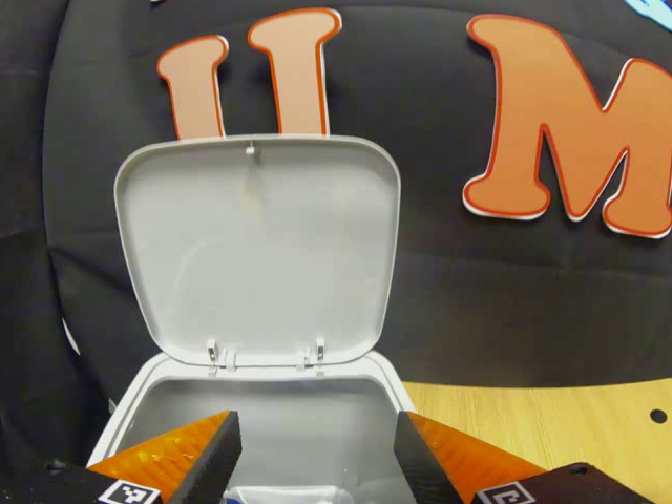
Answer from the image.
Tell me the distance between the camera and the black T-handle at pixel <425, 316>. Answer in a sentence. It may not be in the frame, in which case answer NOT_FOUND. NOT_FOUND
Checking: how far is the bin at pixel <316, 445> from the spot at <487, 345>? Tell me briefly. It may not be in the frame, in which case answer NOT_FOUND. About 37.2 cm apart.
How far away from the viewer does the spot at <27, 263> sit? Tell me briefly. 49.4 cm from the camera.
